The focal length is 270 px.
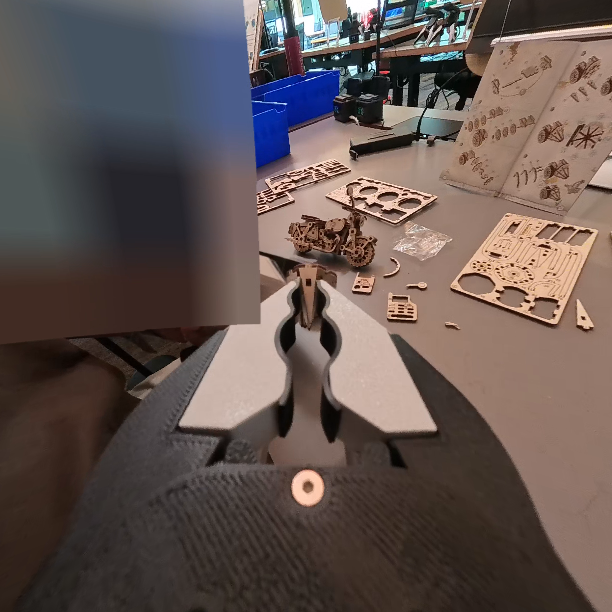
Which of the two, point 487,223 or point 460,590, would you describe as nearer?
point 460,590

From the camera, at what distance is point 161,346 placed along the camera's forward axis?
51.00 inches

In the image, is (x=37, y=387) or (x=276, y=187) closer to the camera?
(x=37, y=387)

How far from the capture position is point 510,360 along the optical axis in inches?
8.45

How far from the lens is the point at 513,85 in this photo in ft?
1.084

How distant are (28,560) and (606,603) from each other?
0.291m

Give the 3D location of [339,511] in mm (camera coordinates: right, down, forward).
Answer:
(6, 36, 47)

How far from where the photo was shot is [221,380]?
0.077m

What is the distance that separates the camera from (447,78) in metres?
1.744

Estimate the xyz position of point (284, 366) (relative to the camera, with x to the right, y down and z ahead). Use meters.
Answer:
(-0.006, 0.018, 0.081)

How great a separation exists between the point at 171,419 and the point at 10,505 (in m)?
0.181

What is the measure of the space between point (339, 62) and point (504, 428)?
10.114ft

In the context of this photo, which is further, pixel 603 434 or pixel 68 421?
pixel 68 421

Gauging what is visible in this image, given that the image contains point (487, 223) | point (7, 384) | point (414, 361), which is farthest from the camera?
point (487, 223)

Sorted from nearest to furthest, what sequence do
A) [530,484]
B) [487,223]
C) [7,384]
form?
1. [530,484]
2. [7,384]
3. [487,223]

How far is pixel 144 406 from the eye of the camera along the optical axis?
0.229 feet

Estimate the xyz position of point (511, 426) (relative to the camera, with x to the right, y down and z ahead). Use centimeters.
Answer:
(14.4, 8.4, 18.4)

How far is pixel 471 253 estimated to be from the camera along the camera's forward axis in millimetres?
308

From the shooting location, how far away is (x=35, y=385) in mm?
224

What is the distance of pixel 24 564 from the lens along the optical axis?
14.0 cm

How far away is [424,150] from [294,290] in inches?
22.62

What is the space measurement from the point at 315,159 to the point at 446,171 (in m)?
0.323

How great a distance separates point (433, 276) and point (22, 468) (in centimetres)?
37.2
